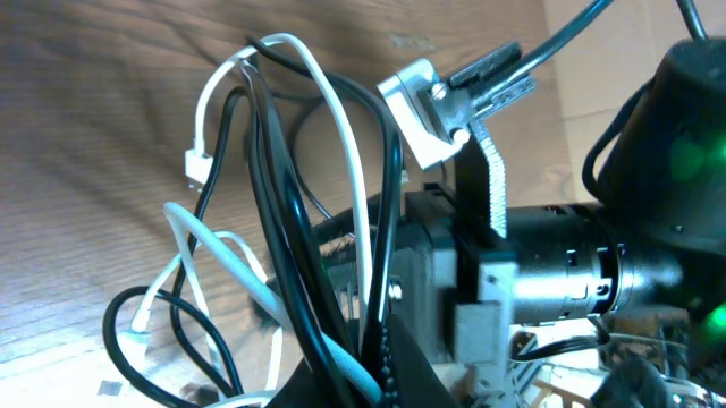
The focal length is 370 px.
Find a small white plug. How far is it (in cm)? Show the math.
Position in the image: (197, 163)
Opposite edges: (199, 155), (199, 192)
Apparent span = 192 - 155 = 37 px
True span ≈ 2.5 cm
Distance from the camera = focal length × true span / apparent span = 370 × 2.5 / 37 = 25.0 cm
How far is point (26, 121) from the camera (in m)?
0.195
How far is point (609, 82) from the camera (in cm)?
72.9
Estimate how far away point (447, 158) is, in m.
0.150
